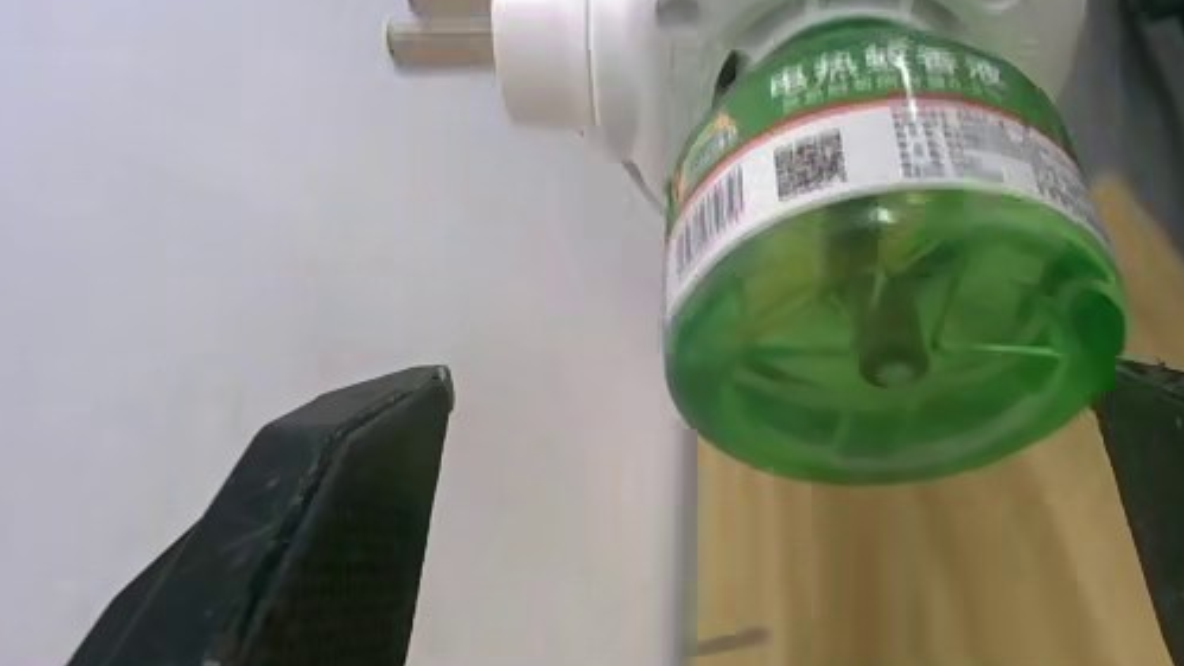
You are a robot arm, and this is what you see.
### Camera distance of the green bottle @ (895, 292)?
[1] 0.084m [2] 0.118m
1

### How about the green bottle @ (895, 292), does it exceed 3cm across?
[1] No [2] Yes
2

